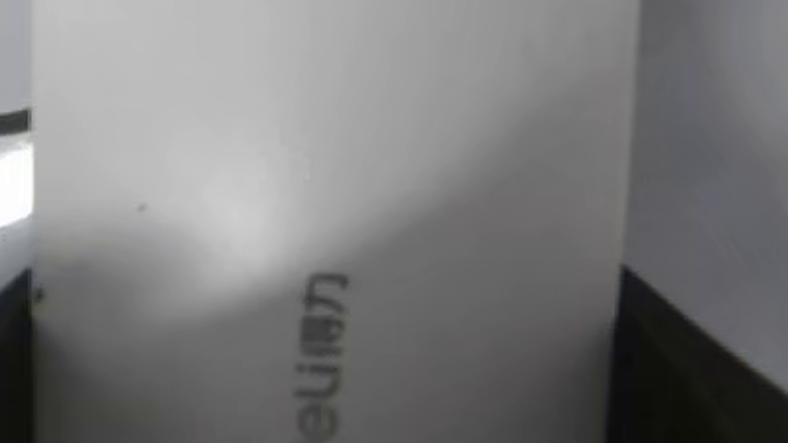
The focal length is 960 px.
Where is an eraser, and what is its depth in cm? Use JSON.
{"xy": [322, 121], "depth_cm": 9.8}
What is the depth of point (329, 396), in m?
0.101
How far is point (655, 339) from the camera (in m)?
0.096
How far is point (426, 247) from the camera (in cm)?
9.9
